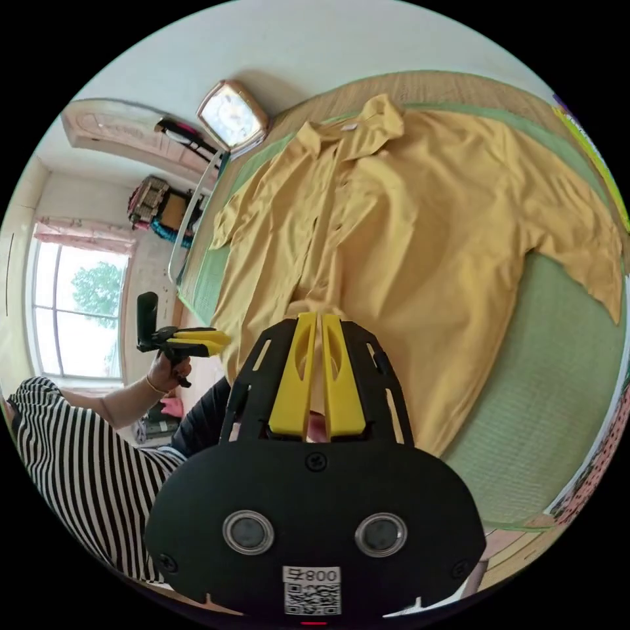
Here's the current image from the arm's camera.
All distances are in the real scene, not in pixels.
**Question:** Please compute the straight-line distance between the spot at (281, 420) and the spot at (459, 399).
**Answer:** Approx. 0.174 meters.

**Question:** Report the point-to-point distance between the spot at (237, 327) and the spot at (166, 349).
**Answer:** Approx. 0.152 meters.

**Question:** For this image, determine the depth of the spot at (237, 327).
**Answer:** Approx. 0.370 meters.

